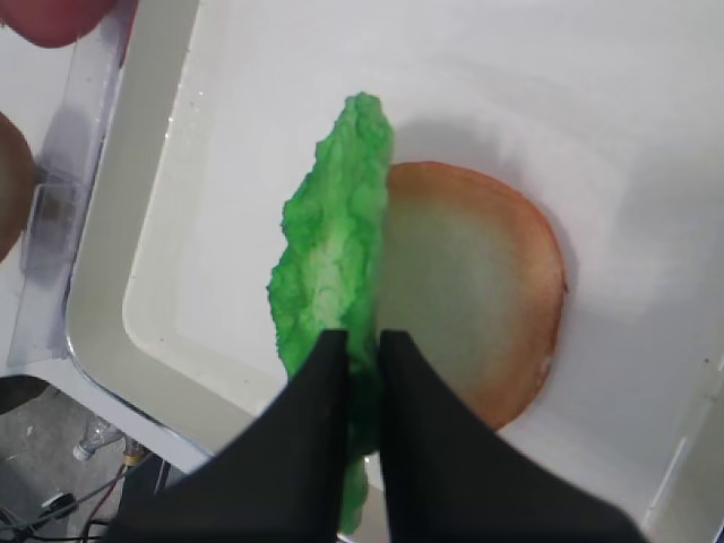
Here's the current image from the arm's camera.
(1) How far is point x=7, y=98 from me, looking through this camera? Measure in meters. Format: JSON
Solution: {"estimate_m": 0.287}
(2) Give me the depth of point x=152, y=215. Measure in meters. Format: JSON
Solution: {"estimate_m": 0.254}
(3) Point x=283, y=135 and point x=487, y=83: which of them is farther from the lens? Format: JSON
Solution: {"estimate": "point x=283, y=135"}
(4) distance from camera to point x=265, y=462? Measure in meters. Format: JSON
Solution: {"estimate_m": 0.070}
